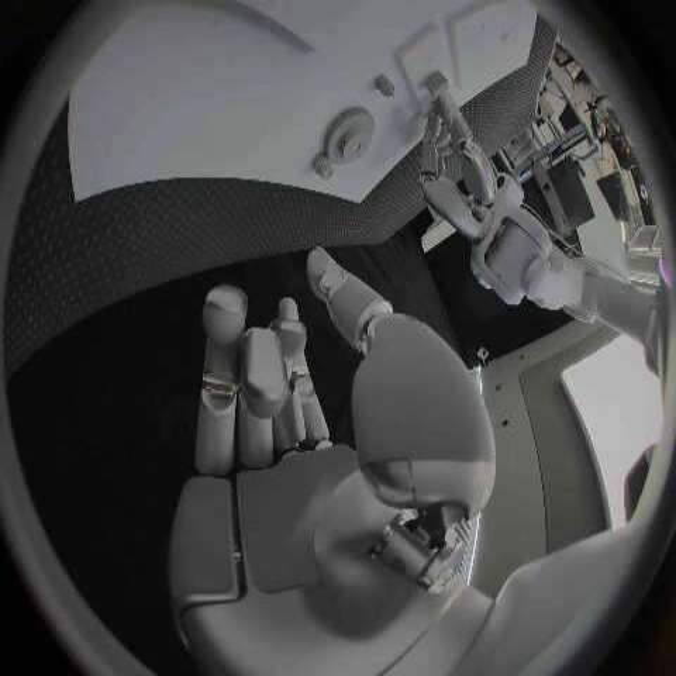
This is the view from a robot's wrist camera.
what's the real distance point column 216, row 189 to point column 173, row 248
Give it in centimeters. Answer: 7.5
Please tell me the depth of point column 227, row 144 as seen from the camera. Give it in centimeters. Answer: 10.6
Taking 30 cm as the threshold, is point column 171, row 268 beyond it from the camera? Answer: no
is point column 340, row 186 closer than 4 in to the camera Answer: no
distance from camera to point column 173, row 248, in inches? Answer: 6.1
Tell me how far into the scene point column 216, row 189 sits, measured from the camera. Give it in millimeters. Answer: 138
